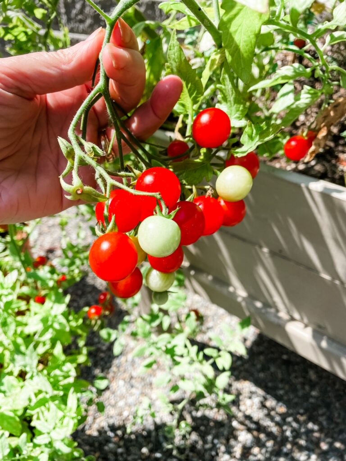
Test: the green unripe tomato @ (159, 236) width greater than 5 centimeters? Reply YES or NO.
NO

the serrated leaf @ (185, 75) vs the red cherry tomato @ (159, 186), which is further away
the serrated leaf

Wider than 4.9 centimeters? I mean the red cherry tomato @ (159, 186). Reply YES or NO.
NO

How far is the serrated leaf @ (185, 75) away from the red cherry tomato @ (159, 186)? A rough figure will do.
approximately 10 centimeters

